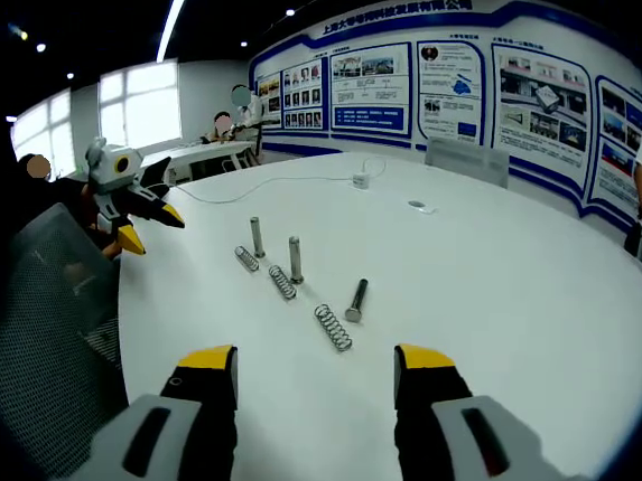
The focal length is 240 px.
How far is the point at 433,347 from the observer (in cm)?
18.9

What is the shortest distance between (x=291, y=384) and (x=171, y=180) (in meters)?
2.57

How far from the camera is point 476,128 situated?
1.54 m

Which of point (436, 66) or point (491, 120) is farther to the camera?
point (436, 66)

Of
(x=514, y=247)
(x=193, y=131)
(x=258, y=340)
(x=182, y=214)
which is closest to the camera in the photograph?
(x=258, y=340)

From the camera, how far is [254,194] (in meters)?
0.59

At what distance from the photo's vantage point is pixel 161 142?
11.122ft

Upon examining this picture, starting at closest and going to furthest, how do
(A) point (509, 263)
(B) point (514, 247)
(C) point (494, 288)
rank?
(C) point (494, 288) → (A) point (509, 263) → (B) point (514, 247)

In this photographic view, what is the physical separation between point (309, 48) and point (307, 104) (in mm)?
902

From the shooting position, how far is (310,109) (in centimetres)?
305.0

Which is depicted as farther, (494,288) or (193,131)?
(193,131)

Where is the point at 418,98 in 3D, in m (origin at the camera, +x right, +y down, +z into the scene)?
(0.941, -1.353, 1.836)

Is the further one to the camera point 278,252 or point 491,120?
point 491,120

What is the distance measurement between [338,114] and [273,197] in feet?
8.64

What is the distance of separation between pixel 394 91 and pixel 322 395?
256.6 cm

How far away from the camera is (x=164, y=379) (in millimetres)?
150

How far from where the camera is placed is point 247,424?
0.13m

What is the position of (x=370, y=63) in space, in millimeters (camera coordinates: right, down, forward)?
(552, -1943, 2022)

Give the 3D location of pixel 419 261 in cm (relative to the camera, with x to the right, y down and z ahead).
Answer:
(14.0, 3.0, 31.6)

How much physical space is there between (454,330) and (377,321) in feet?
0.28

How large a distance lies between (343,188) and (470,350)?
0.51m

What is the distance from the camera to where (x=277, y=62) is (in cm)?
319.3

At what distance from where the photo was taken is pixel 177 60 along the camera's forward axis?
2.83 meters
